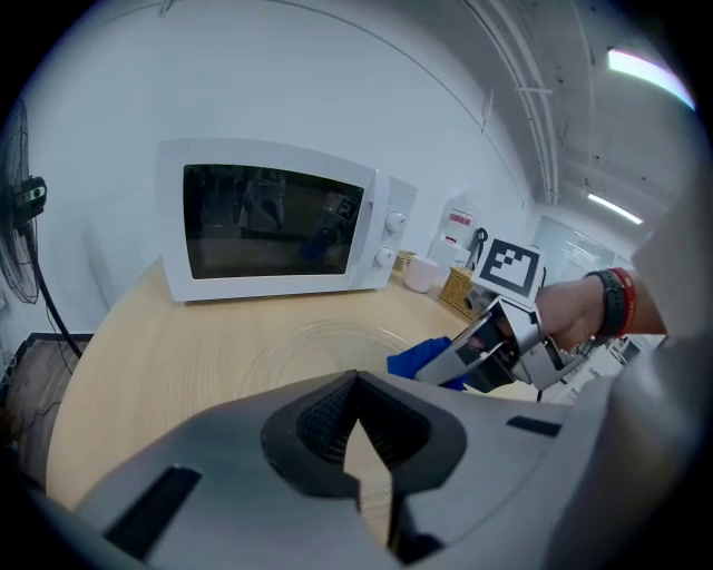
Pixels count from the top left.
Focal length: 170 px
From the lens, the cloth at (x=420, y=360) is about 6.8 inches away.
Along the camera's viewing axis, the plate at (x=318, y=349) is 9.0 inches out.
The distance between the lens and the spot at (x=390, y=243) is 13.8 inches.
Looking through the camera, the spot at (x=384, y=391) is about 2.5 inches away.
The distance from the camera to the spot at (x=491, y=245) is 5.7 inches.
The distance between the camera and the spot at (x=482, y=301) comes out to 6.1 inches.
